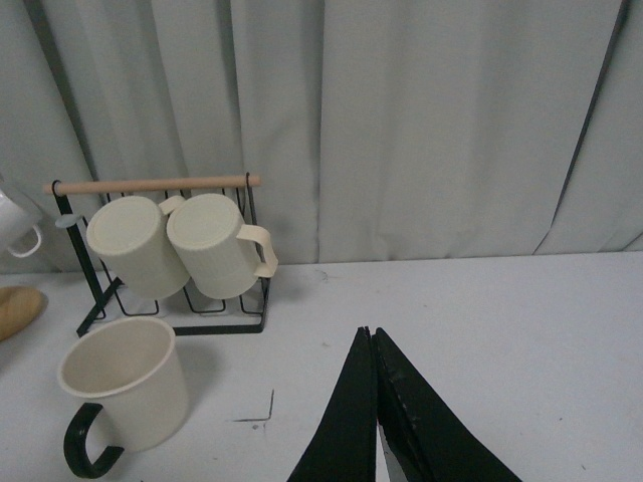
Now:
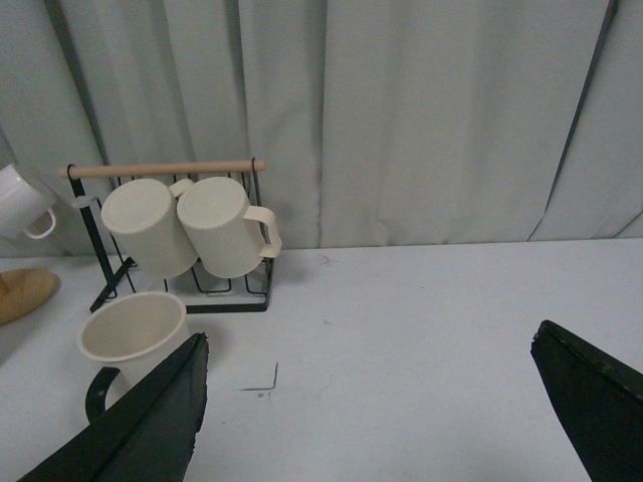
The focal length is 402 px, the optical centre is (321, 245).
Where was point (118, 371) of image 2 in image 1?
[100, 407]
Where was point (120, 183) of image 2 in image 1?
[109, 199]
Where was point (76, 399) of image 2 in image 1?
[59, 433]
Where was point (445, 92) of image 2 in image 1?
[448, 103]
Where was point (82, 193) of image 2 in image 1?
[69, 210]
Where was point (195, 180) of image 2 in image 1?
[187, 196]
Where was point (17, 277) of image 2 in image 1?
[2, 296]
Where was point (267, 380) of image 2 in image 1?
[262, 409]
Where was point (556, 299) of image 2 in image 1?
[565, 318]
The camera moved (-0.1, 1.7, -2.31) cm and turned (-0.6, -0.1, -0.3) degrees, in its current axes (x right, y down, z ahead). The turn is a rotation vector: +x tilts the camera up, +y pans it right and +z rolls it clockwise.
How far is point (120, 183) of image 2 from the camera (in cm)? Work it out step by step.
Same point in image 1: (109, 199)
Lens distortion: small
Without the rotation = (109, 199) rotated by (0.6, 0.1, 0.3) degrees = (110, 194)
Parallax in y = 194 − 183 = 11 px
Pixels from centre = 194 − 245 = -51 px
Depth = (focal length × move down − pixels from centre × move ahead) ÷ parallax = (402 × 1.7 − (-51) × (-2.31)) ÷ 11 = (683.4 − 117.81) ÷ 11 = 565.59 ÷ 11 = 51.4 cm
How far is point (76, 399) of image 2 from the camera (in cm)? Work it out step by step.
Same point in image 1: (59, 433)
Lens distortion: small
Without the rotation = (59, 433) rotated by (0.6, 0.1, 0.3) degrees = (60, 426)
Parallax in y = 426 − 399 = 27 px
Pixels from centre = 426 − 245 = 181 px
Depth = (focal length × move down − pixels from centre × move ahead) ÷ parallax = (402 × 1.7 − 181 × (-2.31)) ÷ 27 = (683.4 − (-418.11)) ÷ 27 = 1101.51 ÷ 27 = 40.8 cm
